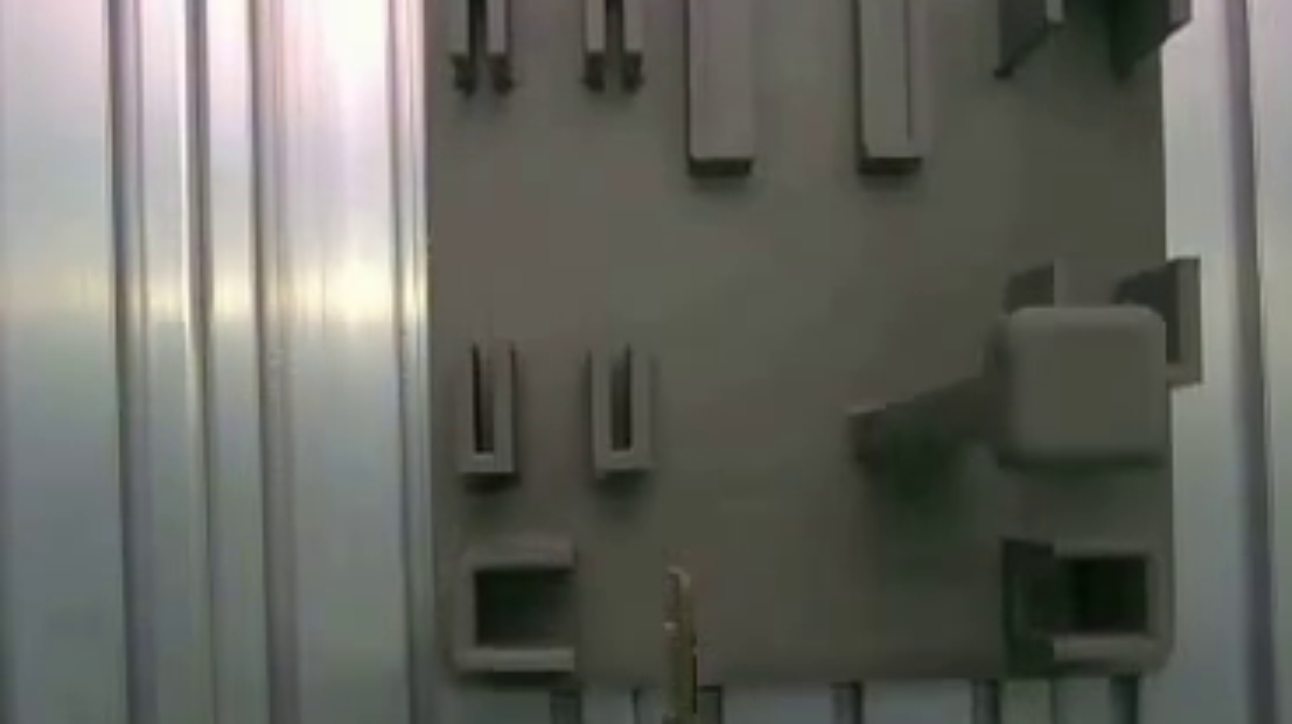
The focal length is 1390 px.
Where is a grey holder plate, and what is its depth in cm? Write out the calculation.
Location: (810, 316)
Edges: (430, 303), (1197, 283)
Span in pixels = sqrt((1197 - 430)**2 + (303 - 283)**2) = 767 px
True span ~ 20.2 cm
Distance from the camera = focal length * true span / span in pixels = 1390 * 20.2 / 767 = 36.6 cm
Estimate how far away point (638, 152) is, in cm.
38.7
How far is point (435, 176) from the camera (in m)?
0.387
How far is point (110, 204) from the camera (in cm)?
39.1
